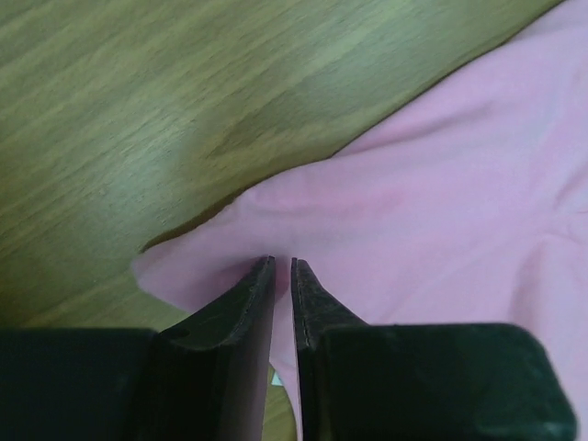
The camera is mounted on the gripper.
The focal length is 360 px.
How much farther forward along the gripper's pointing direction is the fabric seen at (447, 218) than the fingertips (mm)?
37mm

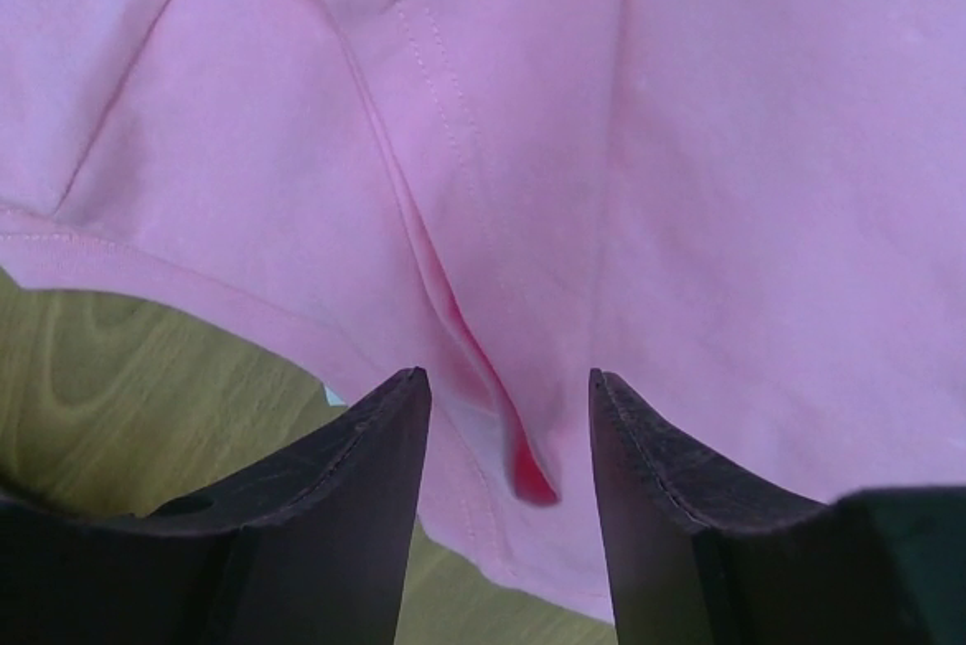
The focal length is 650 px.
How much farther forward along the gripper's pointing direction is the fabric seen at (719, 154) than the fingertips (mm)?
57mm

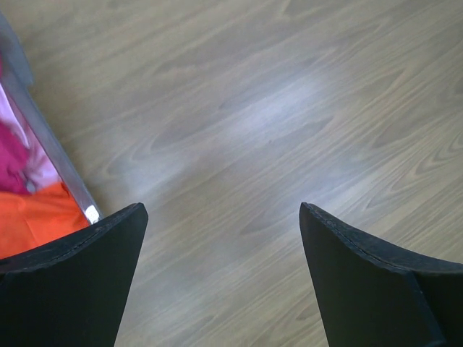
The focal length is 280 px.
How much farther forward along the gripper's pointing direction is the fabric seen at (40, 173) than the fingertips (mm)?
99mm

